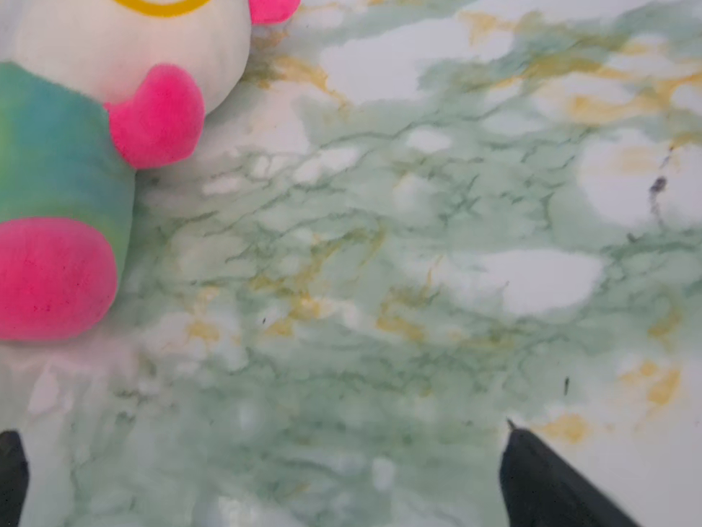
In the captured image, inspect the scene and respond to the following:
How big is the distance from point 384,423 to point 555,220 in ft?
0.312

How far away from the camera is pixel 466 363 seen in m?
0.179

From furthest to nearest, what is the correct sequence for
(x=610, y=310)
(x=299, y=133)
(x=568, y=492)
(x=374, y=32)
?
(x=374, y=32), (x=299, y=133), (x=610, y=310), (x=568, y=492)

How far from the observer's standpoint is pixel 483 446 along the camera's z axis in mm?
170

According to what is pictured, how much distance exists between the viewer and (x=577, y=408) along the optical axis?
0.573ft

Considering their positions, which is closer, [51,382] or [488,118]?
[51,382]

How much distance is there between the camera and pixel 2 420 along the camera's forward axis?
16.5 cm

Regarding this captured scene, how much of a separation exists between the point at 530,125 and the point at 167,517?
0.194m

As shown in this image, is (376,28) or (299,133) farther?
(376,28)

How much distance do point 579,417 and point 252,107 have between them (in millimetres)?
166

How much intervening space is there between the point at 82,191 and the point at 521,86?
0.189 metres

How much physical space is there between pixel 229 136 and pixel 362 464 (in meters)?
0.134

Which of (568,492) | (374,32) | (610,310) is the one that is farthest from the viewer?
(374,32)

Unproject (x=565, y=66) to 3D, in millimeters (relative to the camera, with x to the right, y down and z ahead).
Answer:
(95, -85, 230)

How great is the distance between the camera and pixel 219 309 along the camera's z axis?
0.183 m

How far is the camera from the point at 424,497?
0.537 feet

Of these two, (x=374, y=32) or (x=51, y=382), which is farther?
(x=374, y=32)

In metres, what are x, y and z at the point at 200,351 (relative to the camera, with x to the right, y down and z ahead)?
(-0.055, 0.029, 0.177)

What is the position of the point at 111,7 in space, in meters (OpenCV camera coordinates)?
(-0.084, -0.085, 0.149)

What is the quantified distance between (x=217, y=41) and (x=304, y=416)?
0.433 ft

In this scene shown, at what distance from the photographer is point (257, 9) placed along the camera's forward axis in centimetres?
20.2

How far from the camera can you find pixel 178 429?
0.167 meters

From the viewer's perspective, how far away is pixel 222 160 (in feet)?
0.685
